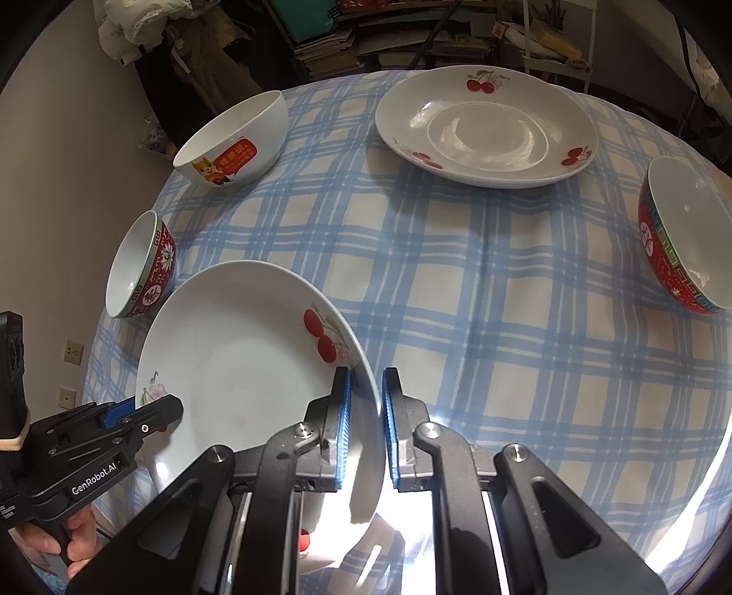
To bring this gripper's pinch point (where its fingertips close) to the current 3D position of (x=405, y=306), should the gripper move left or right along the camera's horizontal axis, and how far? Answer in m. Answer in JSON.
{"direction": "right", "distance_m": 0.022}

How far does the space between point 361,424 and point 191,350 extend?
0.133 metres

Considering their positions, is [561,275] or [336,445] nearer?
[336,445]

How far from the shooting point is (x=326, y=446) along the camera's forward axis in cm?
7.5

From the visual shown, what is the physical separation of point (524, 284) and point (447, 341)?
56mm

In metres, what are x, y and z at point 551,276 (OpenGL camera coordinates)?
(0.109, 0.016, -0.138)

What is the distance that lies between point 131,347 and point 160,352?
5.45 inches

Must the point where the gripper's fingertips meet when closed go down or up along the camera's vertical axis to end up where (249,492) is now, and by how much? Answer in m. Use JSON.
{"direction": "down", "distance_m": 0.018}

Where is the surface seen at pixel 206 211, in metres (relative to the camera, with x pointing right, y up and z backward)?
(-0.168, 0.098, -0.255)

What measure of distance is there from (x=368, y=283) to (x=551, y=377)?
0.122 m

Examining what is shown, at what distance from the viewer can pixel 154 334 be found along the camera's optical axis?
6.35 inches

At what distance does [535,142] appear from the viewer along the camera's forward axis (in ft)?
0.571

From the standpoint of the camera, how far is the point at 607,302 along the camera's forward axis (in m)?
0.124

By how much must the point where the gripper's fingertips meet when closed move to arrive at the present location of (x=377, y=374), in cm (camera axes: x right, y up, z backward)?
(0.6, -0.2, -2.4)

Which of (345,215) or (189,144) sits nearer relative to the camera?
(345,215)

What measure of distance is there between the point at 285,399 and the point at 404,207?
143 mm

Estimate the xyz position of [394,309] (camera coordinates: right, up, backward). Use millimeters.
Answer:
(17, -3, -162)

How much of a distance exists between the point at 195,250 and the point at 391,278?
0.192 meters

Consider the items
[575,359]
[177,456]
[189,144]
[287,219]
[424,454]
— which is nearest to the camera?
[424,454]

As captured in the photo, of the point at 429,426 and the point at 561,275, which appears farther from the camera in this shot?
the point at 561,275

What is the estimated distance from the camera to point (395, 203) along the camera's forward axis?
0.186 metres

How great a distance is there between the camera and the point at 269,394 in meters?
0.149

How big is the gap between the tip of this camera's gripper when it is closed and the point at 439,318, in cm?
5.4

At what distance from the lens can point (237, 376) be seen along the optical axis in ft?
0.519

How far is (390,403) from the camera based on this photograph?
0.094m

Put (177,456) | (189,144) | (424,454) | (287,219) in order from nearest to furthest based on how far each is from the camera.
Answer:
(424,454) < (177,456) < (287,219) < (189,144)

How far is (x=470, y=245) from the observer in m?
0.161
